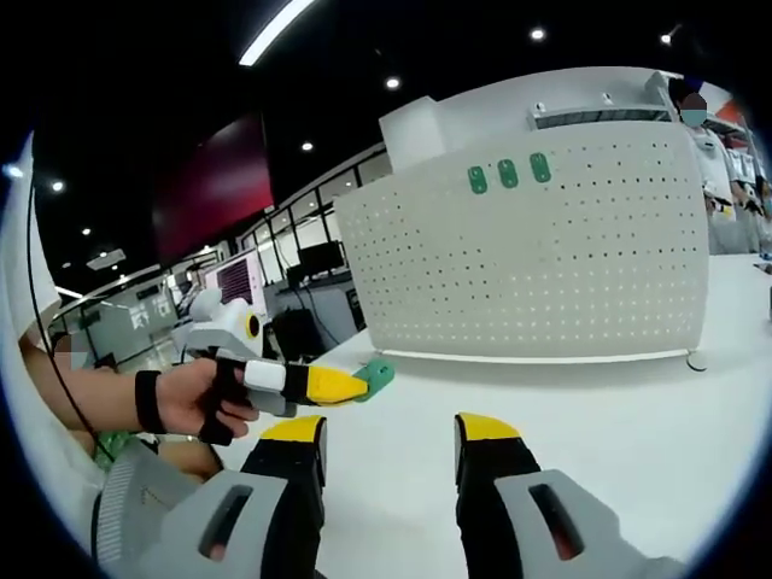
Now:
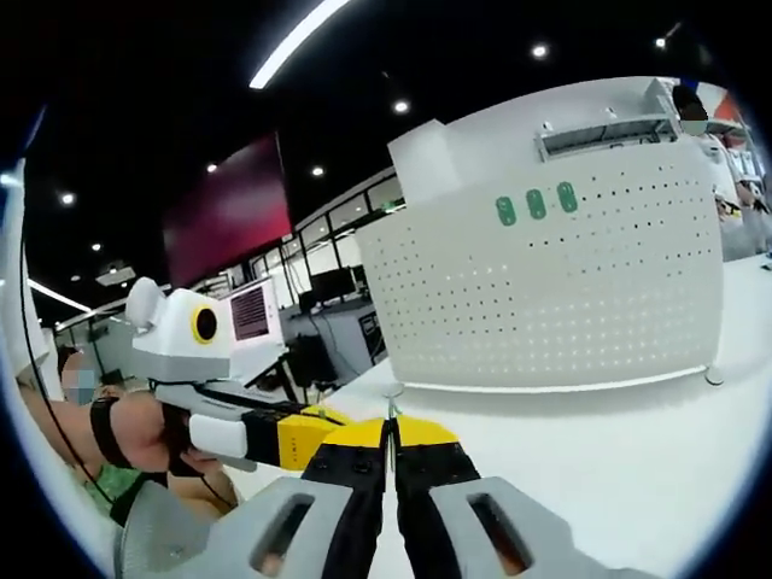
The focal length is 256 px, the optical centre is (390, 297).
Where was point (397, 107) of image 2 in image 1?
[389, 84]
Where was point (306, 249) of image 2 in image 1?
[296, 224]
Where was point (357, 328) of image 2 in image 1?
[344, 301]
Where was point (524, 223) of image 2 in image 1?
[495, 192]
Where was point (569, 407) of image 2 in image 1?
[542, 378]
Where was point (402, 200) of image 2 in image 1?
[390, 174]
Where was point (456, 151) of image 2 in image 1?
[447, 128]
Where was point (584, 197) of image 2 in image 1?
[558, 168]
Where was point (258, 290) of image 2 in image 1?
[242, 262]
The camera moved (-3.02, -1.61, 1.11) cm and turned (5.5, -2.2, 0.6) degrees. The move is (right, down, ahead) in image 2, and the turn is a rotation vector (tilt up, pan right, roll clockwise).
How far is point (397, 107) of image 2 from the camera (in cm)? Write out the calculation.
Same point in image 1: (389, 84)
Lens distortion: too large to triangulate
Estimated depth: about 210.0 cm
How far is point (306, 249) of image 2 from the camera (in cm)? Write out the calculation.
Same point in image 1: (296, 224)
Lens distortion: too large to triangulate
Estimated depth: about 517.4 cm
